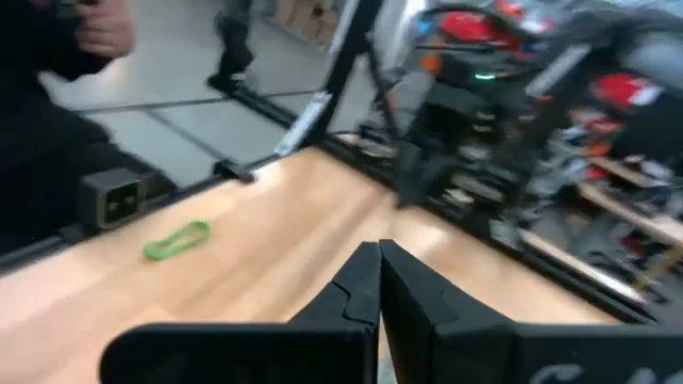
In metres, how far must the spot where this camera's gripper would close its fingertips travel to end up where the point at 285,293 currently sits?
0.258

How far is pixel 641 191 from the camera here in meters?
2.877

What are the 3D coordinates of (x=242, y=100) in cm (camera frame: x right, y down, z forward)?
(-21.6, -19.9, 73.7)

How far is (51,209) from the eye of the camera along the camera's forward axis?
0.313 metres

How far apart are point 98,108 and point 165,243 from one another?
2.274 metres

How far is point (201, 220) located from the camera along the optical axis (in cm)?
38.4

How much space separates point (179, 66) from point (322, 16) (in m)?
2.069

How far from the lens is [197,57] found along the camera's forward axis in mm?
3644

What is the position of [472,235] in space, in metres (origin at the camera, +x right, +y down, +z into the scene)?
(0.234, 0.076, 0.625)

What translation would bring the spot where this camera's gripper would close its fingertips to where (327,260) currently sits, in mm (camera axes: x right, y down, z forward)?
(-30, 62, 303)

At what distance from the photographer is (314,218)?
47.8cm

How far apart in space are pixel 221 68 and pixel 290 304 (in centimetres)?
56.8

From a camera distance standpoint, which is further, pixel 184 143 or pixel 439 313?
pixel 184 143

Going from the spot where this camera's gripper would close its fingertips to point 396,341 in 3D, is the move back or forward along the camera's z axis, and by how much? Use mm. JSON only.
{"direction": "back", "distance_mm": 29}

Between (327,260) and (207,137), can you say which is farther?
(207,137)

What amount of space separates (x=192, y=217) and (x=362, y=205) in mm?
267

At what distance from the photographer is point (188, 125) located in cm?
234.9

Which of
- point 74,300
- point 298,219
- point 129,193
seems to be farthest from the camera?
point 298,219

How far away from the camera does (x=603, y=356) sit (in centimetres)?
3.4

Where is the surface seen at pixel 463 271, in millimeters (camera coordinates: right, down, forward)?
(179, 116, 513)

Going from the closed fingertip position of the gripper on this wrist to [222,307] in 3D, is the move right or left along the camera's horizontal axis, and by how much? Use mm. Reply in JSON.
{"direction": "left", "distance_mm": 117}

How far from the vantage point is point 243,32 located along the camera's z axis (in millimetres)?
676

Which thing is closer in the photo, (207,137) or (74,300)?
(74,300)

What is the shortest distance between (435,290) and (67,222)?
1.183 feet

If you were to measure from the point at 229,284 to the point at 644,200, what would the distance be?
363.8cm

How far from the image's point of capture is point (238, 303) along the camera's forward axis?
314 millimetres

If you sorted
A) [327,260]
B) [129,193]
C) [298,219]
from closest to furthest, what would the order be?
[129,193] → [327,260] → [298,219]
